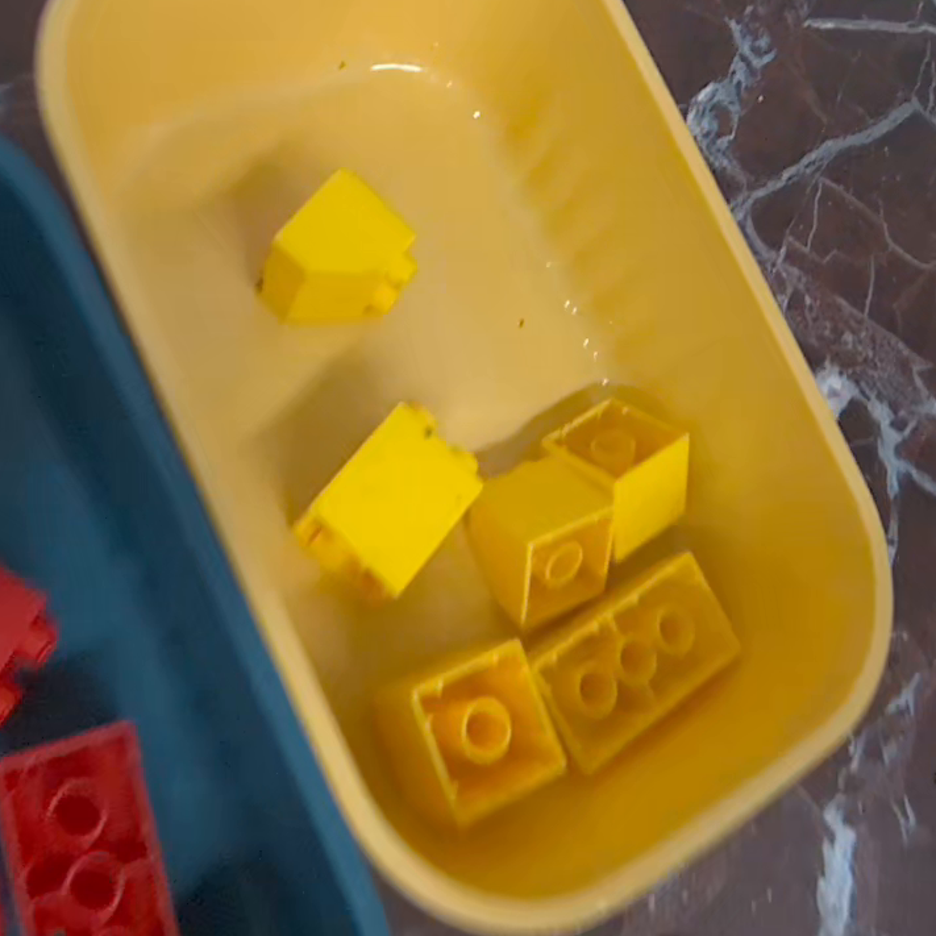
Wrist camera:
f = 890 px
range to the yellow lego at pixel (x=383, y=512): 9in
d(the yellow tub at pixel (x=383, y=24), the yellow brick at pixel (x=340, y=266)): 4in
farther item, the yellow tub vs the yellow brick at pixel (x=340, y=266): the yellow tub
